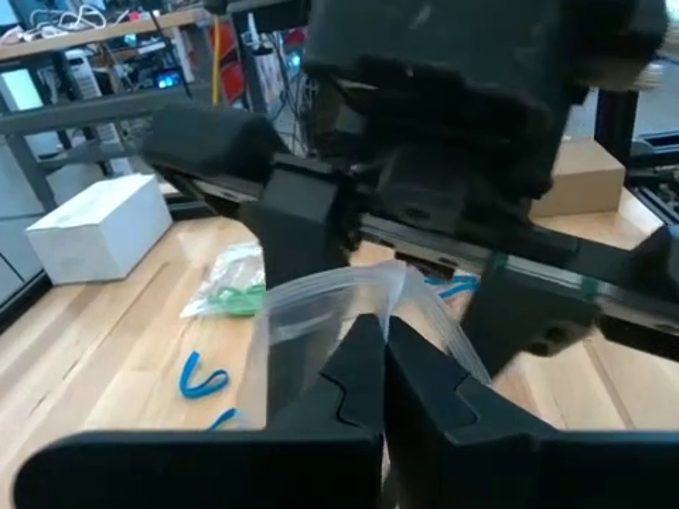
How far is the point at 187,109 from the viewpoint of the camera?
5.97 inches

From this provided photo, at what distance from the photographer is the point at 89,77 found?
9.296 feet

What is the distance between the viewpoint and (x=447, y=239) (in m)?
0.141

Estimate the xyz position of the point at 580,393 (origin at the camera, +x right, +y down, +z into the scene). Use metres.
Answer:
(0.168, 0.097, 0.317)

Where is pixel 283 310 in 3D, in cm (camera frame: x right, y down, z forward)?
(-1.6, 1.6, 13.0)

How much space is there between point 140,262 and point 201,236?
0.284 feet

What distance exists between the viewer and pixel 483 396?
2.63 inches

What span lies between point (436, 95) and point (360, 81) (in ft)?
0.062

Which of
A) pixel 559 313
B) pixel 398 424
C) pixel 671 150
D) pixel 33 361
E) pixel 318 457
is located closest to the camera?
pixel 318 457

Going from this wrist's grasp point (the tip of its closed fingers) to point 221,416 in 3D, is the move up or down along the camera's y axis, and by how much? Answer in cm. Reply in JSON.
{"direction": "down", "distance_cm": 10.5}

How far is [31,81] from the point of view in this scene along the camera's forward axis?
8.836 feet

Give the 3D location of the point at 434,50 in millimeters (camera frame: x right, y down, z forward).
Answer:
(19, -41, 91)

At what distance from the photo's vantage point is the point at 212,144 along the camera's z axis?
14.3 cm

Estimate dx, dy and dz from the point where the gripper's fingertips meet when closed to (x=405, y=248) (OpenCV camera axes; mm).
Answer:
(12, -22, 42)

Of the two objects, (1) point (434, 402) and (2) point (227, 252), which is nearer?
(1) point (434, 402)

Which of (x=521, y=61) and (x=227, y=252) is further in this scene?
(x=227, y=252)

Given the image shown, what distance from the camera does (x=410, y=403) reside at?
73 mm

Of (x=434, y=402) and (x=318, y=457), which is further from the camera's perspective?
(x=434, y=402)

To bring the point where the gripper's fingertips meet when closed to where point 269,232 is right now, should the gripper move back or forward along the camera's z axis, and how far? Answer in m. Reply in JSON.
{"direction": "forward", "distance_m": 0.029}

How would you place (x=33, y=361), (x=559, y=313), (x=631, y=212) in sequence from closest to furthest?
(x=559, y=313)
(x=33, y=361)
(x=631, y=212)

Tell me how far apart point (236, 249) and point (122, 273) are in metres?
0.144

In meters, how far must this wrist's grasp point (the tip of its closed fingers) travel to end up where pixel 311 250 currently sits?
0.038

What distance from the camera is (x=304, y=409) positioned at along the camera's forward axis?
6.2cm

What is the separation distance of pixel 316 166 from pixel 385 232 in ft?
0.102

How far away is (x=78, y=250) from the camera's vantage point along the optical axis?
1.810 ft

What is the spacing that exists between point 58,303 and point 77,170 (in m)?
3.179

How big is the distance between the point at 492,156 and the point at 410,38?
48 millimetres
